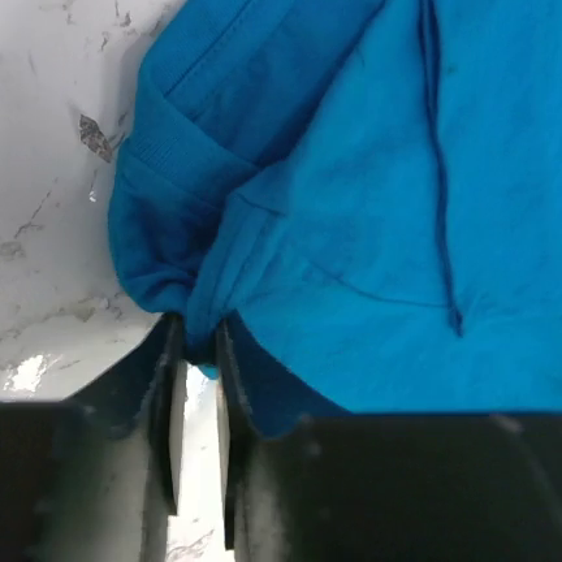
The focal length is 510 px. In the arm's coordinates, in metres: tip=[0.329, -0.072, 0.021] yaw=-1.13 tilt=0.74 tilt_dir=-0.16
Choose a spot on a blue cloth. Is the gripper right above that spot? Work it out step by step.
Blue cloth: at (367, 161)
Going straight down, the gripper lands at: (199, 315)
Offset right in the image ≈ 0.063 m
Offset up in the image ≈ 0.041 m
Image right, in the arm's axes = (cos(yaw), sin(yaw)) = (cos(-1.13), sin(-1.13)) = (0.427, -0.904)
Image up, in the arm's axes = (-sin(yaw), cos(yaw)) = (0.904, 0.427)
Move = offset right × image right + offset up × image up = 0.063 × (0.427, -0.904) + 0.041 × (0.904, 0.427) = (0.064, -0.039) m
New position = tip + move = (0.329, -0.072) + (0.064, -0.039) = (0.393, -0.111) m
Length of the move = √(0.064² + (-0.039)²) = 0.075 m
Lined up (within 0.02 m)? 0.075 ≥ 0.02, so no
